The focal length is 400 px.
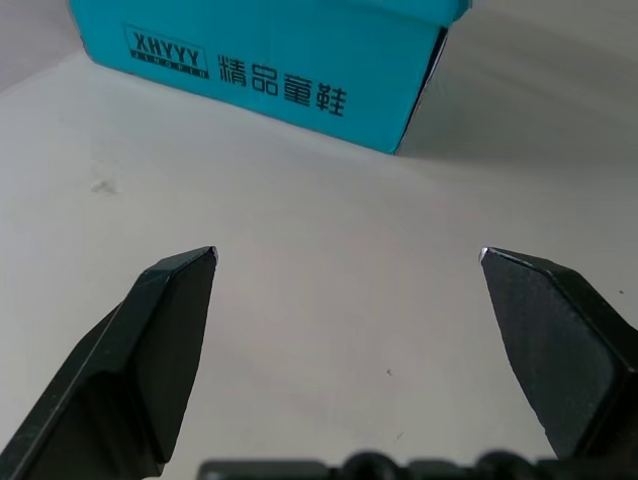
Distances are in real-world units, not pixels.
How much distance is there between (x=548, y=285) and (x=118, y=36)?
0.27 metres

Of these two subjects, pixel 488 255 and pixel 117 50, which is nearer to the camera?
pixel 488 255

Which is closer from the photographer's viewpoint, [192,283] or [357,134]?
[192,283]

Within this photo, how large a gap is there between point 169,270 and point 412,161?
0.654ft

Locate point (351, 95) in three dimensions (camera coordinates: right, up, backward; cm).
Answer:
(1.8, 8.0, -22.2)

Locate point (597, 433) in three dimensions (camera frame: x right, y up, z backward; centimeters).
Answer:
(4.5, -3.1, -6.3)

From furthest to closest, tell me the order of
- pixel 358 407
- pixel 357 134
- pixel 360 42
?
pixel 357 134 > pixel 360 42 > pixel 358 407

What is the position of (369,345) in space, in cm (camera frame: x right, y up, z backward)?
(2.1, -4.5, -16.9)

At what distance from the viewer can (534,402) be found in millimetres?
80

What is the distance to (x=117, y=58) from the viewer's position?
0.848 ft

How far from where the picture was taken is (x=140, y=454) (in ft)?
0.22

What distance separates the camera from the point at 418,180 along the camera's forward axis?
23.8 centimetres

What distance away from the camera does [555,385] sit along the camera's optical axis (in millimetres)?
73

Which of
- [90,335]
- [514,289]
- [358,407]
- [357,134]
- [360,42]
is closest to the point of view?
[90,335]

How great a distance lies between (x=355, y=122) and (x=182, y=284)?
0.18m

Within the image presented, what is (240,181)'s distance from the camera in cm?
22.4

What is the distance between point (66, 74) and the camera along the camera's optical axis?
264mm

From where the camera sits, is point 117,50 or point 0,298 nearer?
point 0,298

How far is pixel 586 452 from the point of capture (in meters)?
0.07

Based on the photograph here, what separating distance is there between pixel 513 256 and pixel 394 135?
0.16 meters

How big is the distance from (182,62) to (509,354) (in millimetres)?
241

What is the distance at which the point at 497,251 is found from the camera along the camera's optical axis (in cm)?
9.7
